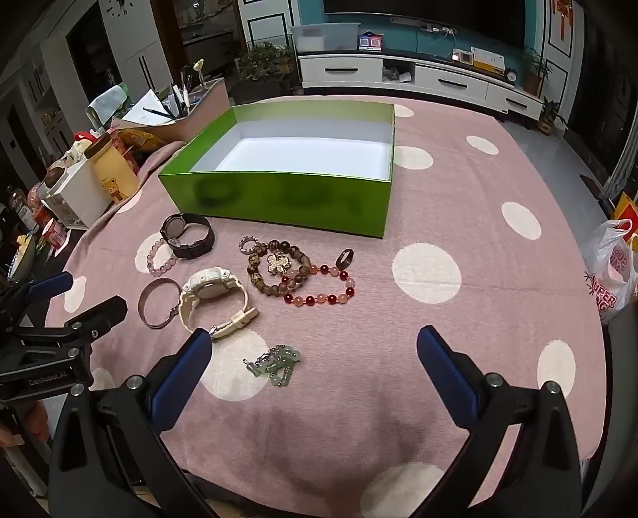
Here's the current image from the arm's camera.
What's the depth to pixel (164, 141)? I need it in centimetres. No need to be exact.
Roughly 44 cm.
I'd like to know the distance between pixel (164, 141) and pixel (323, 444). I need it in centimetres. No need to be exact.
Roughly 62 cm.
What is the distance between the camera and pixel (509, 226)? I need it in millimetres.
Roughly 241 mm.
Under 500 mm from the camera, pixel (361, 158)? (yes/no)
Yes.
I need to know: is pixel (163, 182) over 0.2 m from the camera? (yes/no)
Yes.
